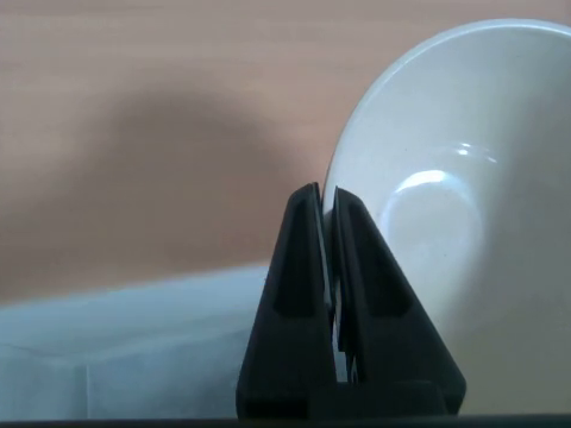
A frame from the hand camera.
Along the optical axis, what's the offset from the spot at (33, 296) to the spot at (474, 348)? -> -46 millimetres
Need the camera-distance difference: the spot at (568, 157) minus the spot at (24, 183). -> -71 millimetres
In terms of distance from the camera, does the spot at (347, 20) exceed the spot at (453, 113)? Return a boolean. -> true
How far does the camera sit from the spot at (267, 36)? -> 324 millimetres
